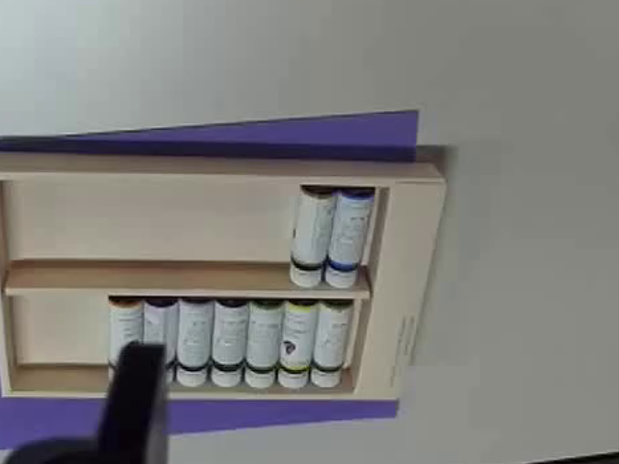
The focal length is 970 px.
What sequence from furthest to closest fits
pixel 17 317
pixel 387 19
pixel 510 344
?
pixel 510 344
pixel 17 317
pixel 387 19

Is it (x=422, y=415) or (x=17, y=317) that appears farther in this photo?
(x=422, y=415)

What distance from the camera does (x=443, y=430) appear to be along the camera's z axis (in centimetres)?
78.8

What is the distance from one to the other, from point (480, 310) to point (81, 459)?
2.069 ft

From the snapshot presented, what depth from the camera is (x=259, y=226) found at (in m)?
0.65

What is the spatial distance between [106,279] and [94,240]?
0.03m

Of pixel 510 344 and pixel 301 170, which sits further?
pixel 510 344

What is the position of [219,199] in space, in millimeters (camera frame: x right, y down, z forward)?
(-60, -21, 636)

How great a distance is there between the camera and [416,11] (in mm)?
592

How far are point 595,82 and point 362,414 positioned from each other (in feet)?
1.00

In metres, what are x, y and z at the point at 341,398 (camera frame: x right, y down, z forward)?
(0.023, 0.125, 0.725)

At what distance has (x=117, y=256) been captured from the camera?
2.129 ft

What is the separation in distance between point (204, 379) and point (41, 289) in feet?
0.46

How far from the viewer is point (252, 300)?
2.203ft

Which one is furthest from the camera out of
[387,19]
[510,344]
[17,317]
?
[510,344]

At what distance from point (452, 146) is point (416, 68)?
0.06 meters

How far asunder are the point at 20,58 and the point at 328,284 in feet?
0.82

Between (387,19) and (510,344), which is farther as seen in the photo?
(510,344)

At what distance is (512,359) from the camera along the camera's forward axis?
2.485 ft

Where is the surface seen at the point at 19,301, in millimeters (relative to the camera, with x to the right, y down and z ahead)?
(-198, 48, 651)

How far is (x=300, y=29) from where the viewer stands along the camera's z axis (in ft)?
1.92

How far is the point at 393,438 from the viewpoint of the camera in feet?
2.58

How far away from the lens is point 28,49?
0.56 meters
